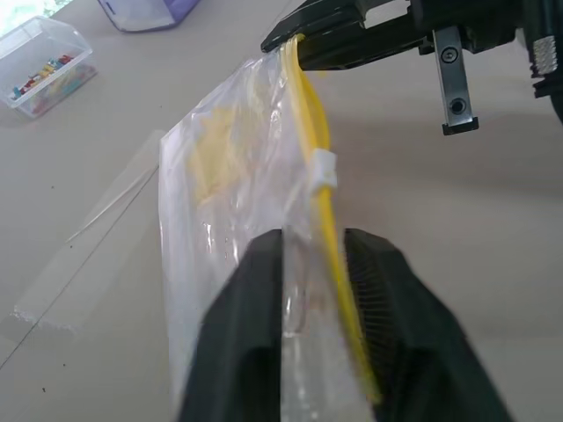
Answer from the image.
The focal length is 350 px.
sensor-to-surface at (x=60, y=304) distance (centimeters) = 21.3
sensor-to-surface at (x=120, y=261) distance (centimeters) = 22.2
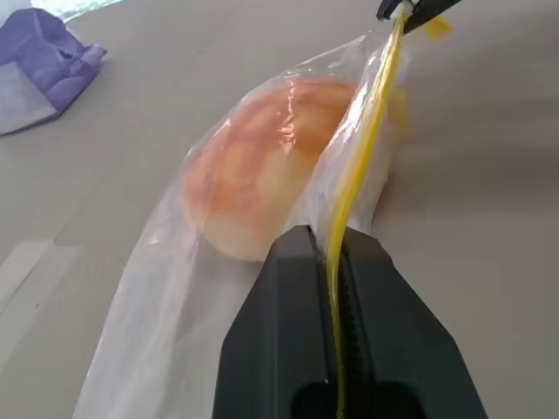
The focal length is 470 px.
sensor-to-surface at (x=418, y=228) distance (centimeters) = 17.3
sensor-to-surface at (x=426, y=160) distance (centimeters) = 19.8
